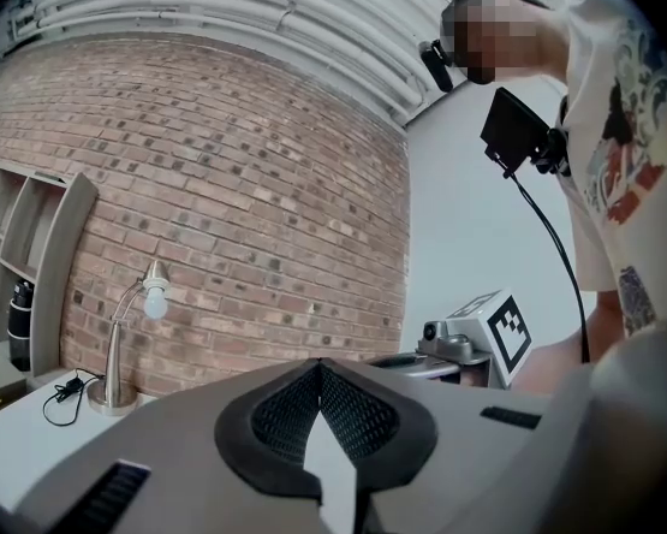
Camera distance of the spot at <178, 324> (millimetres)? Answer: ~416 millimetres.
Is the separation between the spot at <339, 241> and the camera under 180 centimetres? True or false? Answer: True.
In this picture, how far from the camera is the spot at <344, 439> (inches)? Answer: ~2.8 inches.
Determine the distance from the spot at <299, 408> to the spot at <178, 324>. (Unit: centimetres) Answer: ~56.6 centimetres.
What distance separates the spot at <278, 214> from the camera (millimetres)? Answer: ~634 millimetres.
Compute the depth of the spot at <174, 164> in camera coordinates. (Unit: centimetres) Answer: ~45.2 centimetres.
